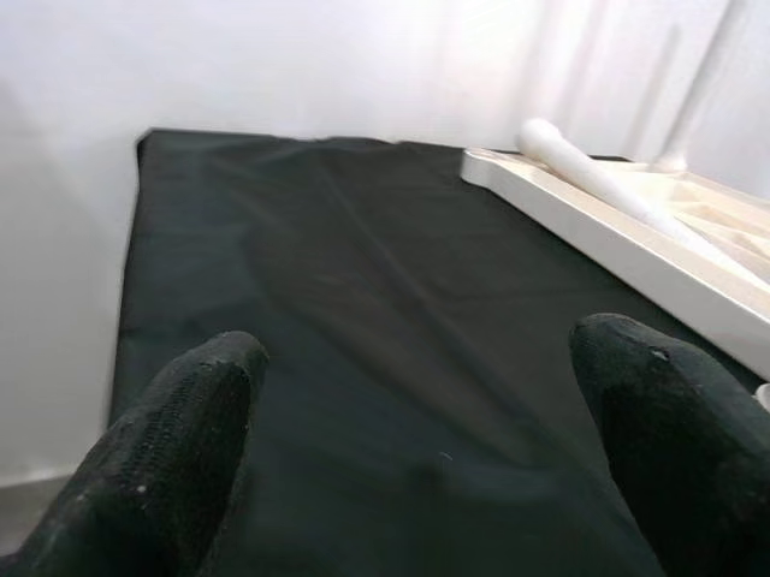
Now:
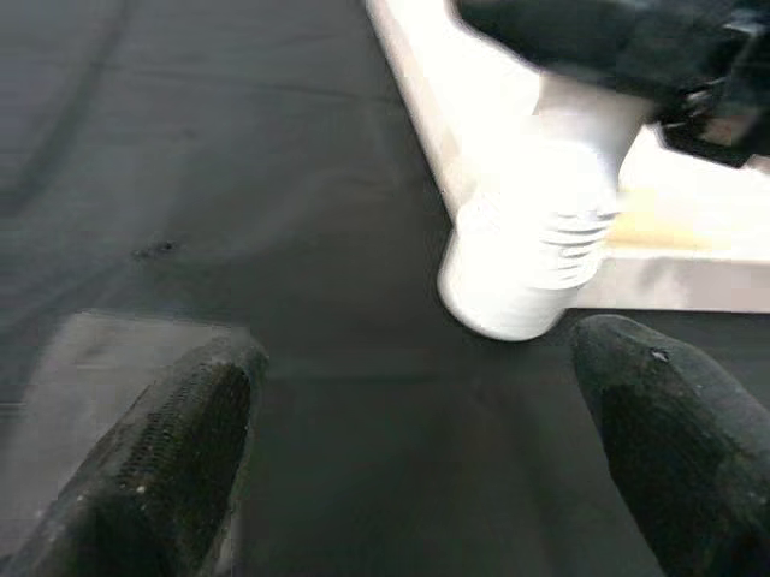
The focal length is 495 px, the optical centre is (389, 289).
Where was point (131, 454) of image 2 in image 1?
on the gripper
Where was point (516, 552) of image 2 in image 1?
out of view
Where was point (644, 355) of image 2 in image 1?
on the gripper
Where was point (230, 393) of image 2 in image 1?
on the gripper
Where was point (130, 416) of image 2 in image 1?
on the gripper
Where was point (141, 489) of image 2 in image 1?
on the gripper
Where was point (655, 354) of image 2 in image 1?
on the gripper
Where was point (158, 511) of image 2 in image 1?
on the gripper
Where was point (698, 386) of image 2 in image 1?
on the gripper
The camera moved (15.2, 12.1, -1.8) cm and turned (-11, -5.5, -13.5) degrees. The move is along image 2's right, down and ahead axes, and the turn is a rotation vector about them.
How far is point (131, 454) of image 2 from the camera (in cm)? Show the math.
In image 1: it moves with the camera, so can't triangulate
Depth ≈ 6.3 cm
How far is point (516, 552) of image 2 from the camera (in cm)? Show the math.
In image 1: out of view, so can't triangulate
Depth ≈ 15.9 cm
